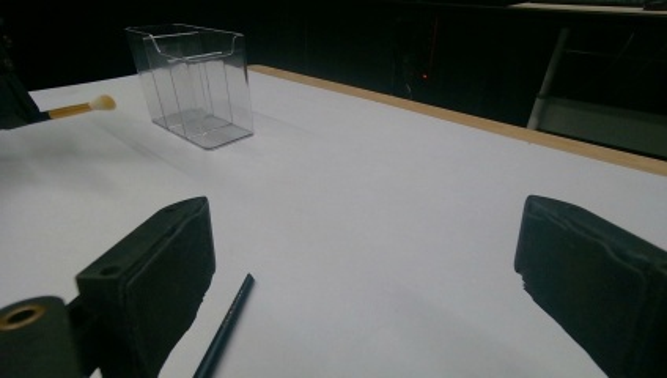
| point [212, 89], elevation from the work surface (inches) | 2.2 |
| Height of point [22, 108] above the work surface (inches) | 2.1 |
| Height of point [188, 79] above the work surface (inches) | 2.7 |
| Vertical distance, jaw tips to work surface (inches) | 3.2 |
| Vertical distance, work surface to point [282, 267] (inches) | 0.0 |
